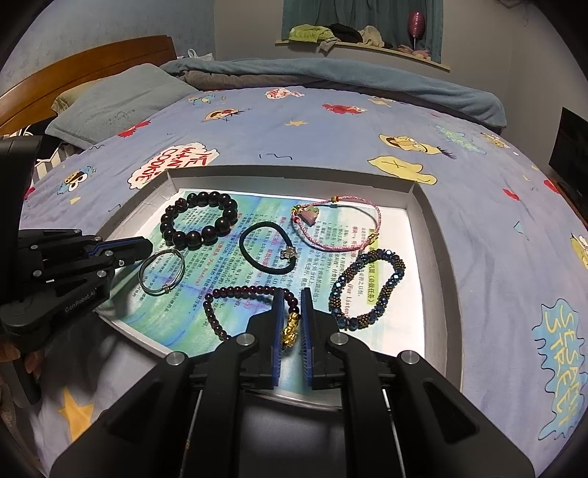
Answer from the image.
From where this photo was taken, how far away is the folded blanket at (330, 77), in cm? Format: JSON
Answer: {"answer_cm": 79.7}
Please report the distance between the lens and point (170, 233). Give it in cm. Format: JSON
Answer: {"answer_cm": 19.1}
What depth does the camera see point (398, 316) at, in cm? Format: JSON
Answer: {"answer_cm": 13.1}
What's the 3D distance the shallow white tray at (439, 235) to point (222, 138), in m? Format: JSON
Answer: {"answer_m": 0.402}
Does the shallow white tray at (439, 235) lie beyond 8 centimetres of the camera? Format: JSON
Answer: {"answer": true}
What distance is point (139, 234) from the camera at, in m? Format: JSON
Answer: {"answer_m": 0.210}
